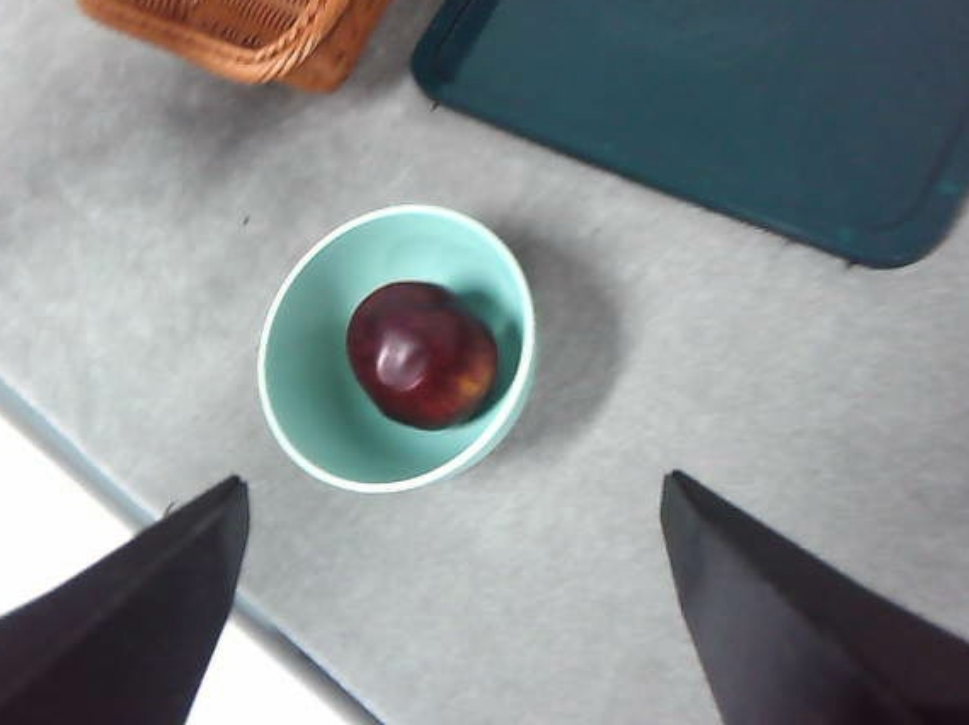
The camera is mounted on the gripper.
What is the current distance between the fingertips and the dark maroon plum at pixel column 424, row 358? Answer in meters. Return JSON.
=> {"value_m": 0.174}
State the lateral offset of the teal bowl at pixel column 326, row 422 with respect to the gripper tips. Answer in meters. Return JSON. Use signs: + is right.
=> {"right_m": -0.057}
Please estimate how far the teal bowl lies ahead of the gripper tips along its pointing axis. Answer in meters. Return JSON.
=> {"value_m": 0.192}
